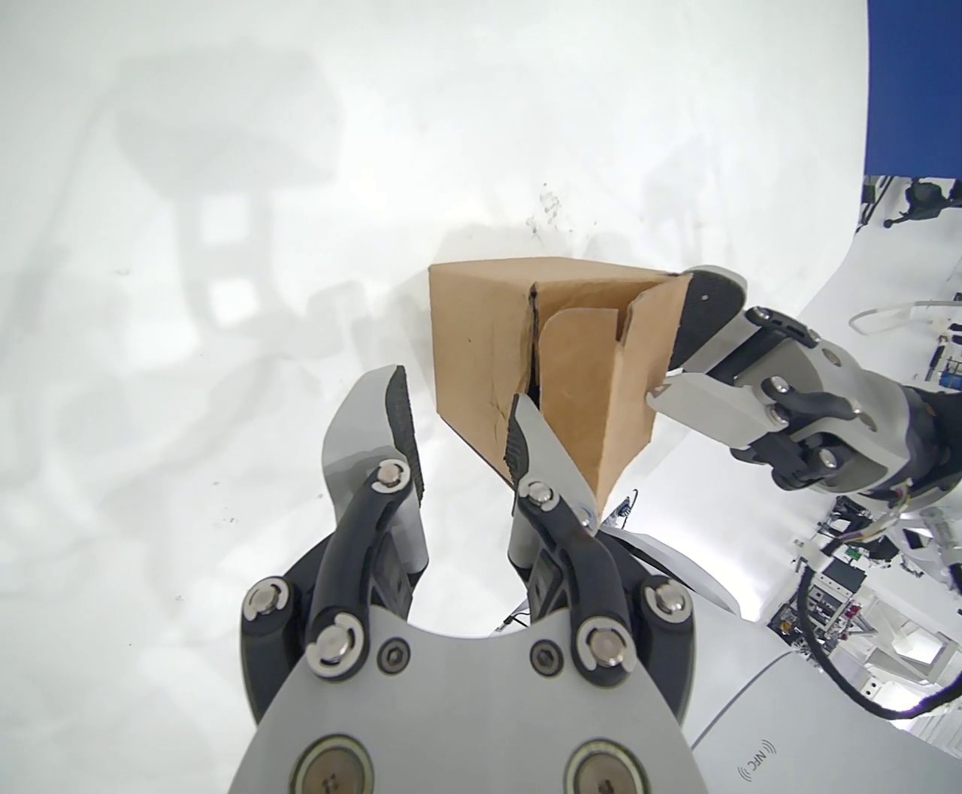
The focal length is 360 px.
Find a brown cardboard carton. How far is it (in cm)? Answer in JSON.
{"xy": [576, 334], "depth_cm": 12.1}
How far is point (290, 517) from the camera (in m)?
0.190
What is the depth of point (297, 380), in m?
0.163
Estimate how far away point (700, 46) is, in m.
0.190
